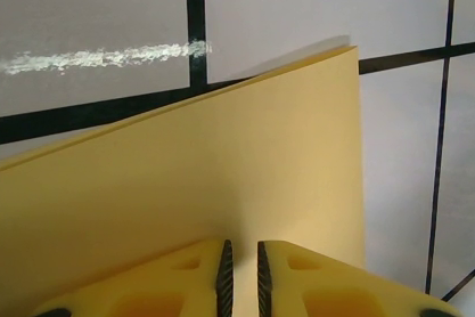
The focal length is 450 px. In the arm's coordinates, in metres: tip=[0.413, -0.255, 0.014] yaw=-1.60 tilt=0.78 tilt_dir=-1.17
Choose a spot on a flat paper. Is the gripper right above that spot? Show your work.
Flat paper: at (161, 185)
Going straight down, the gripper lands at: (233, 253)
Gap right in the image ≈ -0.018 m
Gap up in the image ≈ 0.019 m
Image right, in the arm's axes = (cos(yaw), sin(yaw)) = (cos(-1.60), sin(-1.60)) = (-0.029, -1.000)
Image up, in the arm's axes = (-sin(yaw), cos(yaw)) = (1.000, -0.029)
Move = gap right × image right + gap up × image up = -0.018 × (-0.029, -1.000) + 0.019 × (1.000, -0.029) = (0.020, 0.017) m
Target = tip + move = (0.413, -0.255) + (0.020, 0.017) = (0.433, -0.238) m
Length of the move = √(0.020² + 0.017²) = 0.026 m
Lined up (within 0.02 m)? 0.026 ≥ 0.02, so no
